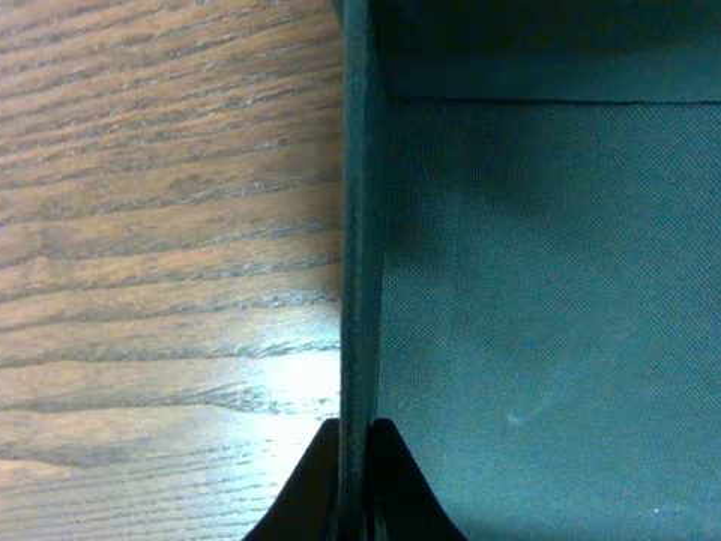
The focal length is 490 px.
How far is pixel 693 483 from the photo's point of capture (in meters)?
0.131

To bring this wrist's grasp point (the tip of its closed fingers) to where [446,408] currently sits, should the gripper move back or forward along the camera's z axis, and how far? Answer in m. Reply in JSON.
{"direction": "forward", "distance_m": 0.040}

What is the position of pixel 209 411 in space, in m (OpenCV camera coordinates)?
(-0.047, 0.043, 0.149)

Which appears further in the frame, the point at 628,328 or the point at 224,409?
the point at 224,409

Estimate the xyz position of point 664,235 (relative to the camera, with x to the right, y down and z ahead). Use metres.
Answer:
(0.076, -0.009, 0.121)

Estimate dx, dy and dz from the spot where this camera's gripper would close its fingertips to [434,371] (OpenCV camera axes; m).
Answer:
(0.022, -0.006, 0.039)

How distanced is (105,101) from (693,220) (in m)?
0.159

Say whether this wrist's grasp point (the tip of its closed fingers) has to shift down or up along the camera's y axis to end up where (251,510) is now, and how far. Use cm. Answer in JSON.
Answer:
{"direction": "down", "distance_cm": 4.2}

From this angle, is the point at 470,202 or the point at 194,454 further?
the point at 194,454

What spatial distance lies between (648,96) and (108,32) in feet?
0.463

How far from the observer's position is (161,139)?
136 millimetres

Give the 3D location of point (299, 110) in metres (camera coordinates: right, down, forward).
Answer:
(-0.016, -0.043, 0.130)

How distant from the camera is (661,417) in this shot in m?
0.129

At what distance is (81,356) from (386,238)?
104mm

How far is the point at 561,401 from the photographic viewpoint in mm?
132

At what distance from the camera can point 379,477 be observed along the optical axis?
0.069 m

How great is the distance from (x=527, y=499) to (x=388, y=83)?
0.389ft

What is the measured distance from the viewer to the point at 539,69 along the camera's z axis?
11.7cm

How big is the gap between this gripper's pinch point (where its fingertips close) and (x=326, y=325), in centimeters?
4.9

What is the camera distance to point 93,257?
0.476 ft

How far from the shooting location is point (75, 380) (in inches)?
6.03

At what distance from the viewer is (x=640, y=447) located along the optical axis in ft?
0.430

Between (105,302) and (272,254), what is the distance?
5.5 centimetres
